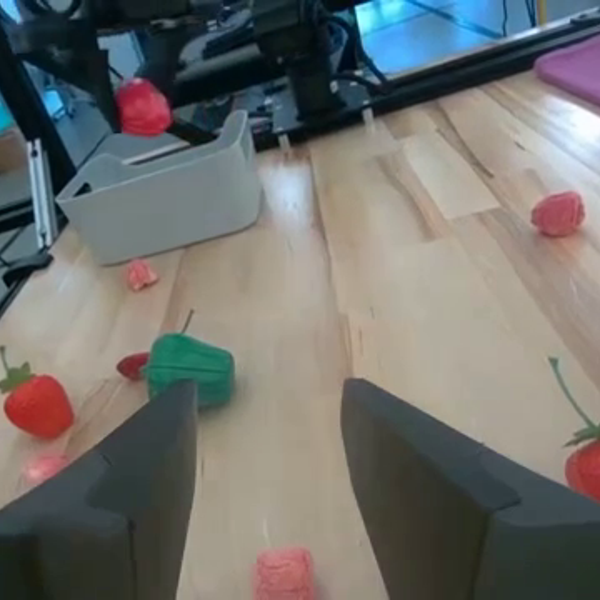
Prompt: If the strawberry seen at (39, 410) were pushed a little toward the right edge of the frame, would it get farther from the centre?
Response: no

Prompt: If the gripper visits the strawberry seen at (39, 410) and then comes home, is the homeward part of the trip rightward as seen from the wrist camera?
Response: yes

